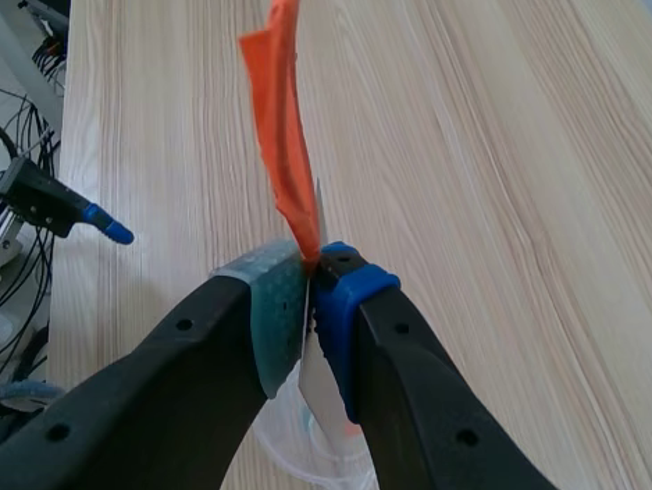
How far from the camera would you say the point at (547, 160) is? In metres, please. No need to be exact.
Somewhere near 0.47 metres.
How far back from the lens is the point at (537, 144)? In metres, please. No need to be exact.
Depth: 0.47 metres.
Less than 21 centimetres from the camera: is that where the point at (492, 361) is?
No
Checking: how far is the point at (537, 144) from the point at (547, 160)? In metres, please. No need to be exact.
approx 0.02 metres
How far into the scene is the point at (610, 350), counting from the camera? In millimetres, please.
Close to 383 millimetres.
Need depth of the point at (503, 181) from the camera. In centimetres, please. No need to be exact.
Somewhere near 46 centimetres.
